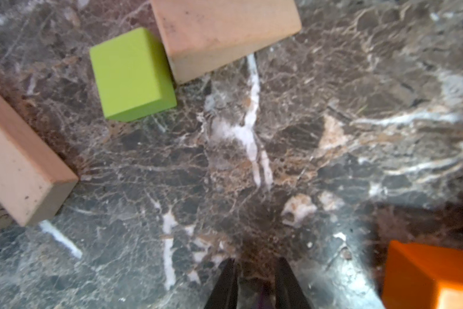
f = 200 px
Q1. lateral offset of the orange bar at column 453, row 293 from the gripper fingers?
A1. 6.0 centimetres right.

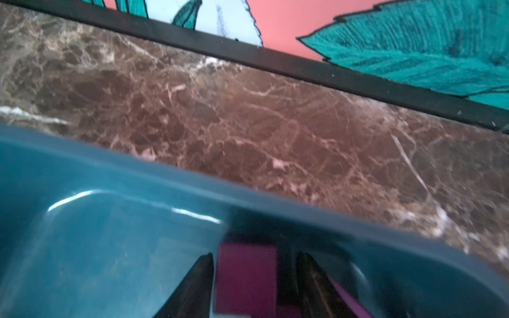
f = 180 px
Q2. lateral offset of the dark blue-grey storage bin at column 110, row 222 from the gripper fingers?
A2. 9.1 centimetres left.

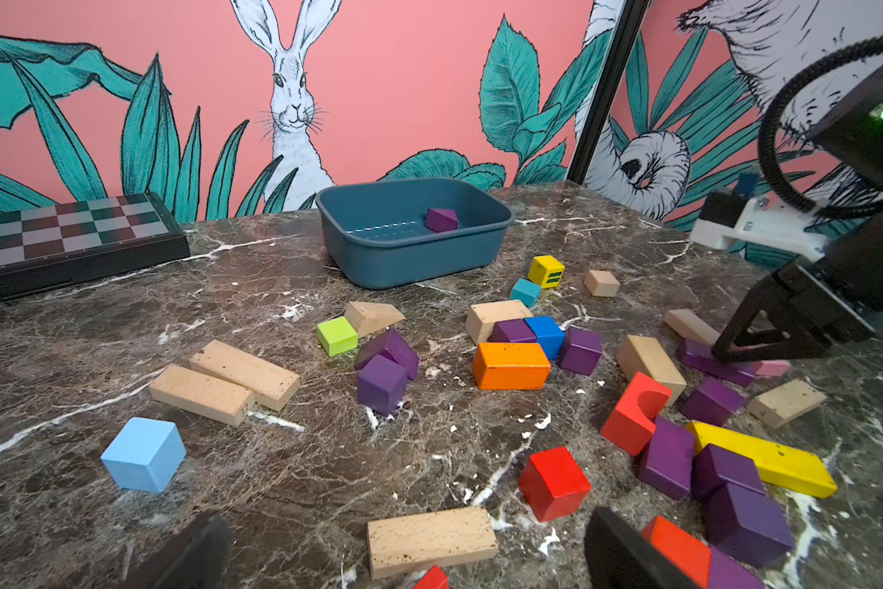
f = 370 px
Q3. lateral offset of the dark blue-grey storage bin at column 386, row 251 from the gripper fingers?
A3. 1.9 centimetres left.

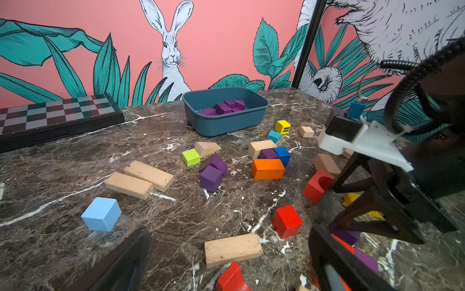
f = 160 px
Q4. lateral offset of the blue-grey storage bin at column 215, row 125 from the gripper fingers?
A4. 3.2 centimetres left.

